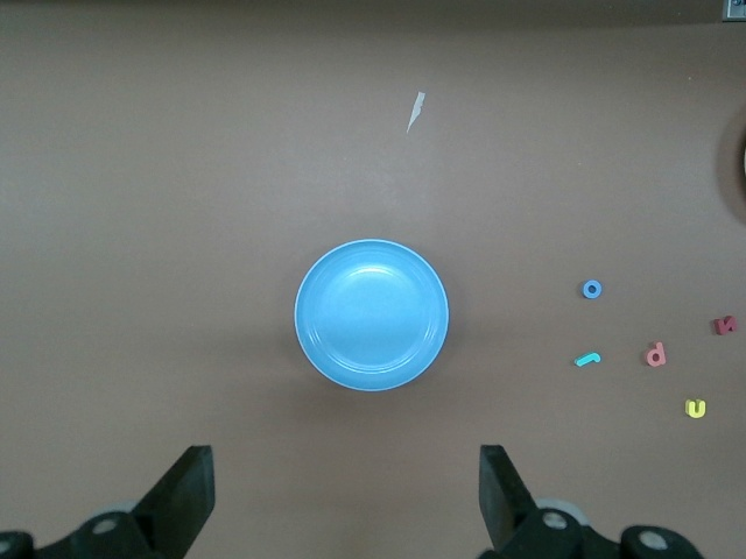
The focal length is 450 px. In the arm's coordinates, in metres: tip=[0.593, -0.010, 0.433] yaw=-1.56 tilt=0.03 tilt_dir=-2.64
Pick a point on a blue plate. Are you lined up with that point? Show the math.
Blue plate: pixel (371, 303)
Spot straight below the gripper: (363, 293)
Error right in the picture ≈ 0.009 m
Error up in the picture ≈ -0.014 m
Picture right, in the arm's axes = (cos(yaw), sin(yaw)) = (cos(-1.56), sin(-1.56)) = (0.011, -1.000)
Picture up, in the arm's axes = (-sin(yaw), cos(yaw)) = (1.000, 0.011)
Move = error right × picture right + error up × picture up = 0.009 × (0.011, -1.000) + (-0.014) × (1.000, 0.011) = (-0.014, -0.009) m
Goal = tip + move = (0.593, -0.010) + (-0.014, -0.009) = (0.579, -0.019) m
Distance to move = √((-0.014)² + (-0.009)²) = 0.017 m
Lined up (within 0.02 m)? 0.017 < 0.02, so yes
